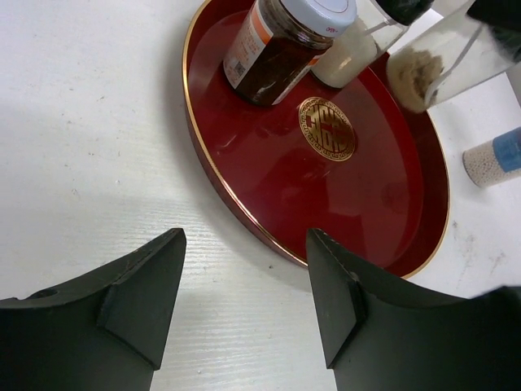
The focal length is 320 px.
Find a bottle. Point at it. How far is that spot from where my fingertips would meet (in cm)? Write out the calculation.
Where the fingertips would meet: pixel (244, 235), depth ≈ 14.9 cm
Bottle: pixel (470, 46), depth ≈ 24.0 cm
Ahead = object depth - fingertip depth = 24.0 - 14.9 = 9.1 cm
Right of the fingertips ≈ 17.0 cm
Down from the fingertips ≈ -13.4 cm
Total distance = sqrt(ahead^2 + right^2 + down^2) = sqrt(9.1^2 + 17.0^2 + (-13.4)^2) = 23.5 cm
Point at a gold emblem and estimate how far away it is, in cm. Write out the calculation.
Pixel: (326, 128)
Edge pixels: (307, 99), (347, 159)
Apparent span = sqrt((347 - 307)^2 + (159 - 99)^2) = 72 px
True span ≈ 6.9 cm
Distance from the camera = focal length * true span / apparent span = 320 * 6.9 / 72 = 30.7 cm
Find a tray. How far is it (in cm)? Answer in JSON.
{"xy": [366, 181], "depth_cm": 31.1}
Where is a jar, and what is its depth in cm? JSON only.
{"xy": [285, 36], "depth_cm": 20.7}
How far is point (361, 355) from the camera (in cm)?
7.5
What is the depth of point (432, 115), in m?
0.437
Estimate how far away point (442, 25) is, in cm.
26.0
